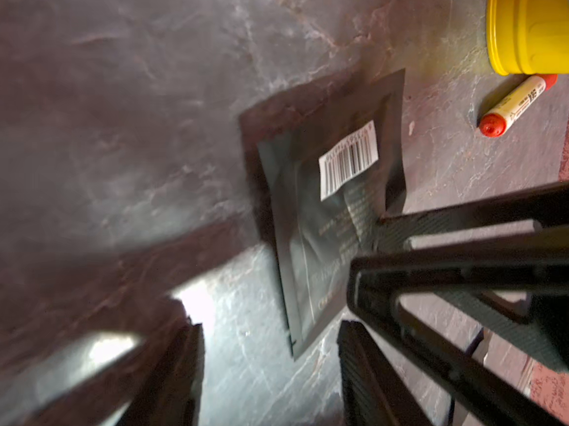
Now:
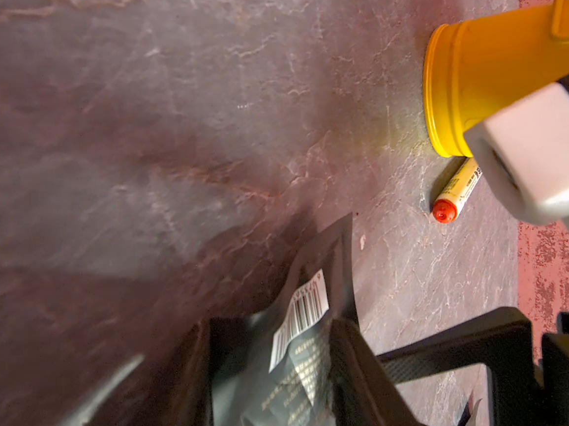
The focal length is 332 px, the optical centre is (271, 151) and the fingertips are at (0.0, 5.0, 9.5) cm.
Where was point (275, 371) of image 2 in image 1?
[327, 201]
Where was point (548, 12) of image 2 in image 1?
out of view
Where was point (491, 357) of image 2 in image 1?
[541, 215]
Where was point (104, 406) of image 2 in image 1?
[189, 177]
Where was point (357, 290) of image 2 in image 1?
[404, 165]
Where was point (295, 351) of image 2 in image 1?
[348, 192]
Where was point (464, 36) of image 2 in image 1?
out of view
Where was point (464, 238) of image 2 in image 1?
[504, 167]
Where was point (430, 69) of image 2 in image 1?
out of view
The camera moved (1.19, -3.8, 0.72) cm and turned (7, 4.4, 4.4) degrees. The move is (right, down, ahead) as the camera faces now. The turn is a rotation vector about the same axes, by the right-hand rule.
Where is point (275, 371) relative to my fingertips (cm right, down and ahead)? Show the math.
In image 1: (327, 201)
Lens distortion: small, but non-square pixels can throw off triangulation
Depth ≈ 11.5 cm
Right of the camera ≈ 0.1 cm
Down from the camera ≈ 7.1 cm
Offset = (right, down, depth) − fingertips = (0.1, 7.1, 11.5) − (0.0, 5.0, 9.5) = (0.1, 2.1, 2.0) cm
Between the fingers? no
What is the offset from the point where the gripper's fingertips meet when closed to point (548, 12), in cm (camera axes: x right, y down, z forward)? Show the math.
In image 1: out of view, so can't triangulate
Depth ≈ 18.1 cm
Right of the camera ≈ 15.1 cm
Down from the camera ≈ -7.2 cm
Offset = (right, down, depth) − fingertips = (15.1, -7.2, 18.1) − (0.0, 5.0, 9.5) = (15.1, -12.2, 8.6) cm
Between the fingers? no
